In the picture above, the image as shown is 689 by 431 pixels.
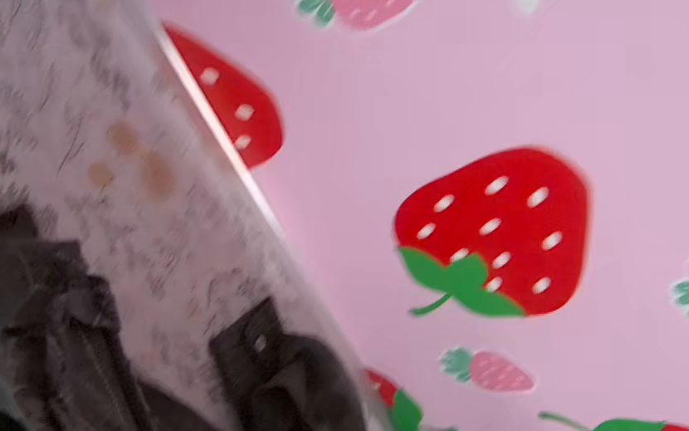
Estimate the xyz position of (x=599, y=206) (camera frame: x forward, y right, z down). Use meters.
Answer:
(0.437, 0.179, -0.004)

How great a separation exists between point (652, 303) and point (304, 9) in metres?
0.349

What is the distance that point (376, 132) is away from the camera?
45.6cm

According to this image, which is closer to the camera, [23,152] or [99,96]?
[23,152]

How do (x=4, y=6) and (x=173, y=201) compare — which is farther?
(x=173, y=201)

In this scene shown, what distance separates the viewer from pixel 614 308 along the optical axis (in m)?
0.502

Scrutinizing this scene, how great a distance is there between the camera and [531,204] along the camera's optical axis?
457 mm

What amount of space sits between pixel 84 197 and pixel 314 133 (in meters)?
0.194

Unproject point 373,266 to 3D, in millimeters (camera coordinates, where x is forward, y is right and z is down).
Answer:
(559, 23, 49)

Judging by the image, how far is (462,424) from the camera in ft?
2.232

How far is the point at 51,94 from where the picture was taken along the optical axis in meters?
0.376

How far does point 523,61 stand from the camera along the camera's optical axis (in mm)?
379

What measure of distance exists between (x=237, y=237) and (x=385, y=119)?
0.176 metres

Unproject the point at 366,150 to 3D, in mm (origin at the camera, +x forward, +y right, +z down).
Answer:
(470, 14, -48)

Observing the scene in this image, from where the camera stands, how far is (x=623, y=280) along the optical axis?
1.568 ft

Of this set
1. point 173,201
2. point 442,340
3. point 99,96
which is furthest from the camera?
point 442,340

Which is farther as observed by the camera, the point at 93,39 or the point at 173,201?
the point at 173,201

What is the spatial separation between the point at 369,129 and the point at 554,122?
0.431 feet

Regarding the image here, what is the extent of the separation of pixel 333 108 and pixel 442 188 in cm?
10.8

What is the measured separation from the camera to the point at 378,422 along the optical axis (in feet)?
2.249

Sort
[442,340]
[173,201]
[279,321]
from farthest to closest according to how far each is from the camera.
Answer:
[442,340] > [279,321] > [173,201]

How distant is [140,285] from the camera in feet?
1.358

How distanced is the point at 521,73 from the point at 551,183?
89 mm
